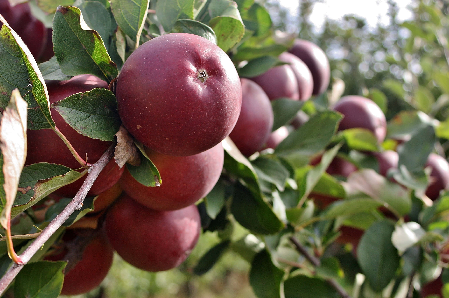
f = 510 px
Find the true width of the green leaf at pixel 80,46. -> 3.0 cm
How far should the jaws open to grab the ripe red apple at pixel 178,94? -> 7.4 cm
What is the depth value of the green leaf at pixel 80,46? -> 31.4 cm
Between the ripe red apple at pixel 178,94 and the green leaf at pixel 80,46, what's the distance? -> 7.5 cm
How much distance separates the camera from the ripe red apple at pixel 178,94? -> 29.0 cm
